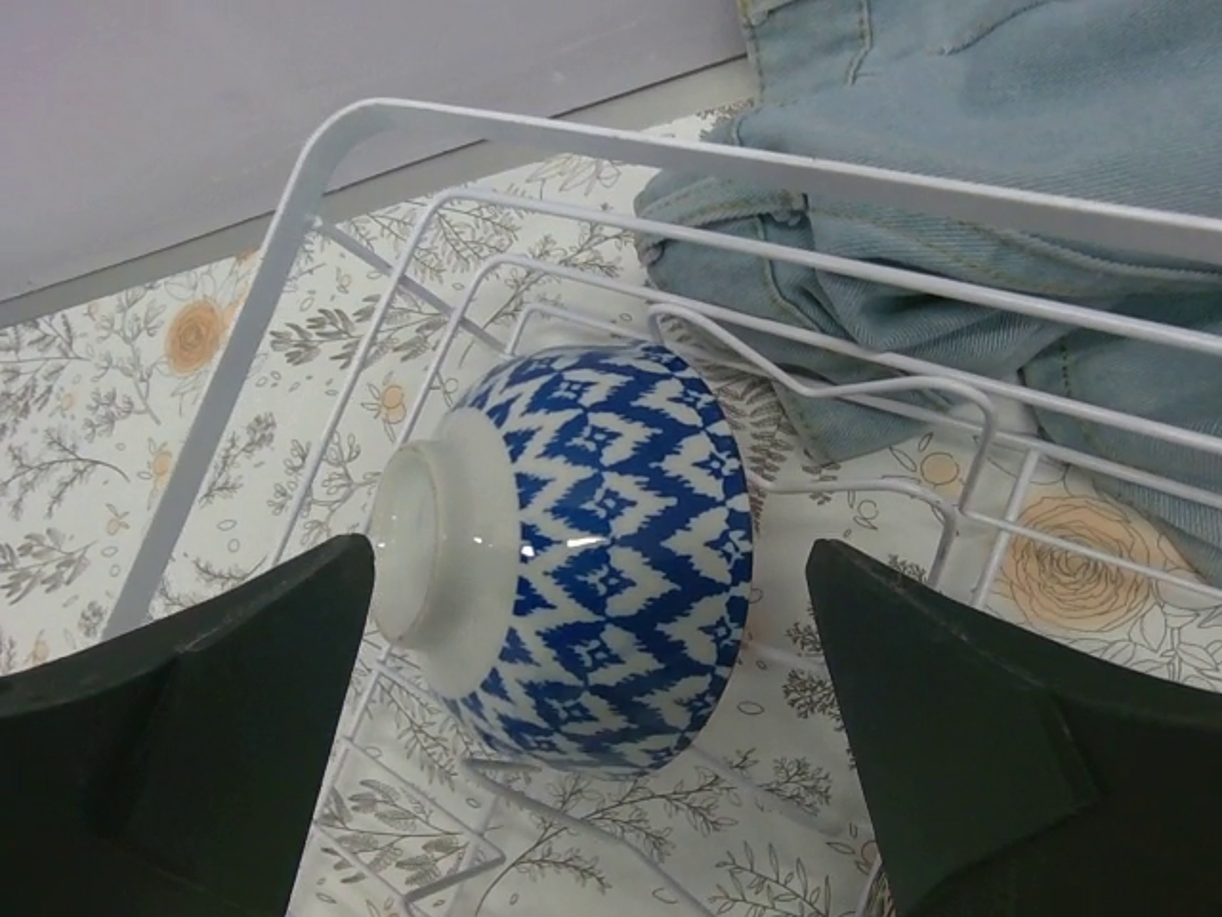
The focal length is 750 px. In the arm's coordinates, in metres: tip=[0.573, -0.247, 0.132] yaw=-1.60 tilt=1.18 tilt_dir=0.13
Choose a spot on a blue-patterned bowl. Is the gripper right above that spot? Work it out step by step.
Blue-patterned bowl: pixel (562, 539)
Going straight down, the gripper lands at: (590, 556)
Offset right in the image ≈ -0.005 m
Offset up in the image ≈ 0.003 m
Image right, in the arm's axes = (cos(yaw), sin(yaw)) = (cos(-1.60), sin(-1.60)) = (-0.029, -1.000)
Image up, in the arm's axes = (-sin(yaw), cos(yaw)) = (1.000, -0.029)
Move = offset right * image right + offset up * image up = -0.005 * (-0.029, -1.000) + 0.003 * (1.000, -0.029) = (0.003, 0.005) m
Goal = tip + move = (0.573, -0.247) + (0.003, 0.005) = (0.576, -0.242) m
Length of the move = sqrt(0.003^2 + 0.005^2) = 0.006 m
Lined up (within 0.02 m)? 0.006 < 0.02, so yes
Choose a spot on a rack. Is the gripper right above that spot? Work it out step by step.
Rack: pixel (842, 182)
Going straight down, the gripper lands at: (590, 556)
Offset right in the image ≈ 0.054 m
Offset up in the image ≈ 0.066 m
Image right, in the arm's axes = (cos(yaw), sin(yaw)) = (cos(-1.60), sin(-1.60)) = (-0.029, -1.000)
Image up, in the arm's axes = (-sin(yaw), cos(yaw)) = (1.000, -0.029)
Move = offset right * image right + offset up * image up = 0.054 * (-0.029, -1.000) + 0.066 * (1.000, -0.029) = (0.064, -0.056) m
Goal = tip + move = (0.573, -0.247) + (0.064, -0.056) = (0.637, -0.303) m
Length of the move = sqrt(0.064^2 + (-0.056)^2) = 0.085 m
Lined up (within 0.02 m)? 0.085 >= 0.02, so no
